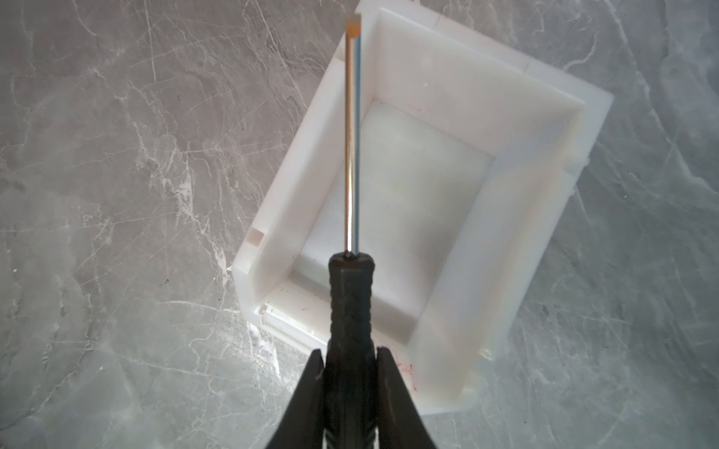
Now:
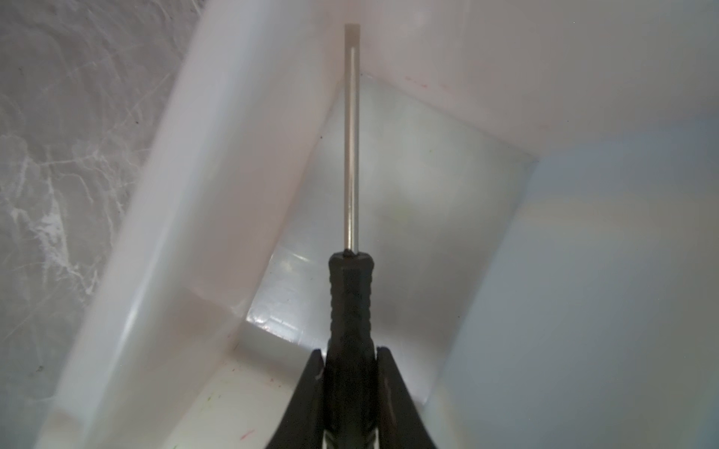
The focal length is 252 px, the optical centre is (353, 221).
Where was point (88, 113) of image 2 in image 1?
[214, 122]
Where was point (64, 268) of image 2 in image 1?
[189, 217]
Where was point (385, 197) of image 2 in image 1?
[394, 178]
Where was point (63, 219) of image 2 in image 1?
[192, 186]
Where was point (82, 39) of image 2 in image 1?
[216, 80]
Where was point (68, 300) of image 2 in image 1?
[189, 237]
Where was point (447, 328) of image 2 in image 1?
[434, 268]
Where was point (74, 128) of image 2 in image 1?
[205, 131]
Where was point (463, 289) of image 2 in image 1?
[445, 242]
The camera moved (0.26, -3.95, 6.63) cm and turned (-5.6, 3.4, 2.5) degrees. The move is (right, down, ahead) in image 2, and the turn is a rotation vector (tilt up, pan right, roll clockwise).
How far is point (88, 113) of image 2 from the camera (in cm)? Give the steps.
Same point in image 1: (214, 122)
Lens distortion: small
Corrected for the turn = (214, 122) rotated by (5.6, -3.4, -2.5) degrees = (182, 95)
Shift in x = 182 - 88 = 94 px
Pixels from centre = 182 - 353 = -171 px
Depth = (focal length · move right - pixels from centre · move ahead) / shift = (252 · 0.26 - (-171) · 6.63) / 94 = (65.52 - (-1133.73)) / 94 = 1199.25 / 94 = 12.8 cm
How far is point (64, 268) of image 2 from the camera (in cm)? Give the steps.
Same point in image 1: (189, 217)
Lens distortion: small
Corrected for the turn = (189, 217) rotated by (5.6, -3.4, -2.5) degrees = (165, 199)
Shift in x = 165 - 64 = 101 px
Pixels from centre = 165 - 353 = -188 px
Depth = (focal length · move right - pixels from centre · move ahead) / shift = (252 · 0.26 - (-188) · 6.63) / 101 = (65.52 - (-1246.44)) / 101 = 1311.96 / 101 = 13.0 cm
